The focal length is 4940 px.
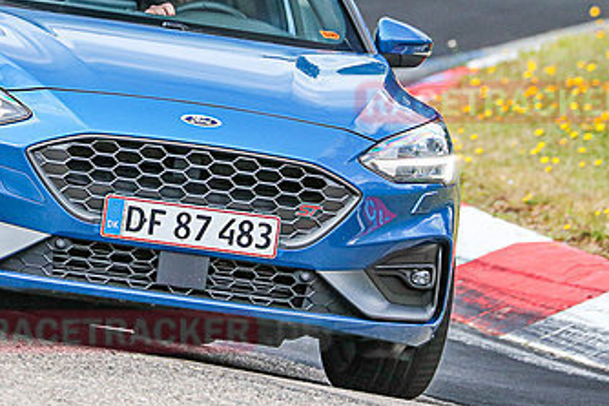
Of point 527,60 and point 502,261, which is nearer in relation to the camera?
point 502,261

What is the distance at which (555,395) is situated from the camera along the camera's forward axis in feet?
60.0

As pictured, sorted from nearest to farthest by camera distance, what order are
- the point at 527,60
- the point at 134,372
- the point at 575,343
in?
1. the point at 134,372
2. the point at 575,343
3. the point at 527,60

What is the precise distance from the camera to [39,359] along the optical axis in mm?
14965

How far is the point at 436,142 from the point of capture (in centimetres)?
1636

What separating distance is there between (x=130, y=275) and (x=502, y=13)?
18638 mm

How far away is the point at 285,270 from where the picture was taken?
15.6 meters

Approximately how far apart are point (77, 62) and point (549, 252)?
24.0 ft

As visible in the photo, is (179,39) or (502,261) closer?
(179,39)

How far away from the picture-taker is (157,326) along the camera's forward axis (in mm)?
16155

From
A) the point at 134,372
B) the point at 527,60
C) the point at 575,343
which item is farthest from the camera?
the point at 527,60

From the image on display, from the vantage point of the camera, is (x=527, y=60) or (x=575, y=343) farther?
(x=527, y=60)

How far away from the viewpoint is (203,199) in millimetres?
15264

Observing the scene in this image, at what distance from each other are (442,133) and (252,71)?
728mm

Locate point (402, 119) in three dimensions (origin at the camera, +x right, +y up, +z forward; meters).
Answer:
(0.32, 0.28, 16.33)

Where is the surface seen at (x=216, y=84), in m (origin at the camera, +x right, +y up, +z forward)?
(-0.28, 0.38, 15.82)

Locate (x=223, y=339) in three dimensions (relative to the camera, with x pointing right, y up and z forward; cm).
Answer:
(-26, -44, 1593)

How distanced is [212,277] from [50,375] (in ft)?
3.46

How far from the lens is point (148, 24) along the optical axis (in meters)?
16.9

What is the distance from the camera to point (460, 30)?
3285cm

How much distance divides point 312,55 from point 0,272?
2255mm

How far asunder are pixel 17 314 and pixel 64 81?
1.46m

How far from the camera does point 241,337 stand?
15.8 meters
